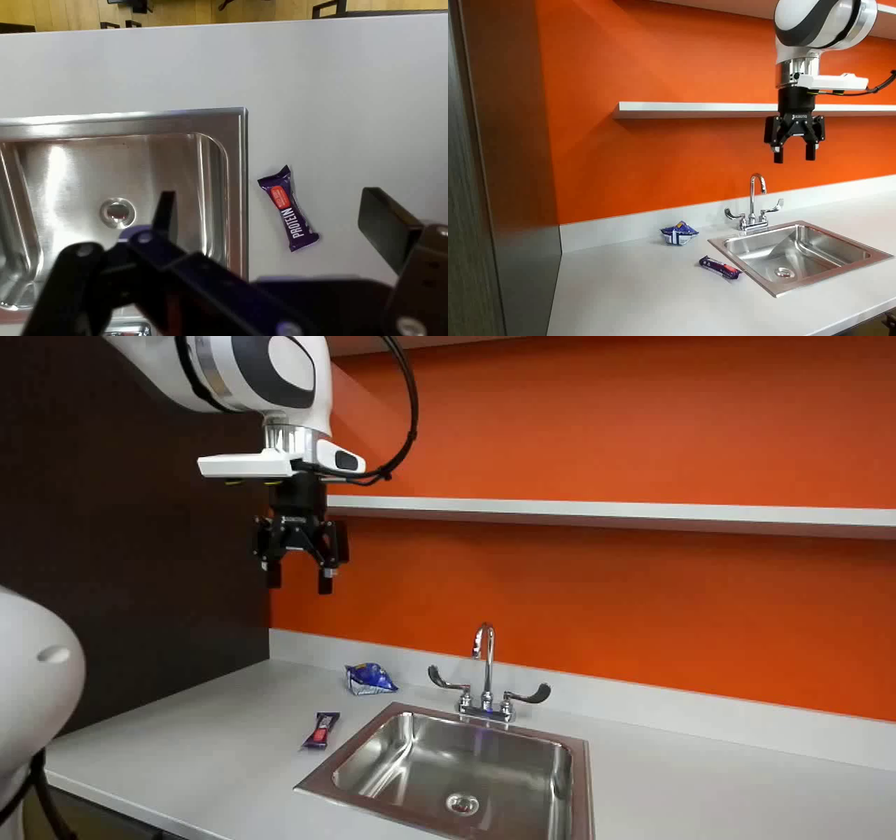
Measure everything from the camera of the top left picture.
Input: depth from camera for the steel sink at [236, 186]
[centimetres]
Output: Roughly 52.9 centimetres.
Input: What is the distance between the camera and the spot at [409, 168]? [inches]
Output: Roughly 21.2 inches.
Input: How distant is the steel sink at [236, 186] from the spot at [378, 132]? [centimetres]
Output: It comes to 22.2 centimetres.
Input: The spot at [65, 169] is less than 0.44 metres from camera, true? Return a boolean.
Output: false
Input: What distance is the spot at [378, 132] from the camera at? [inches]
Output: Maybe 20.3 inches.
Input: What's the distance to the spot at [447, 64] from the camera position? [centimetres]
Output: 48.9 centimetres.
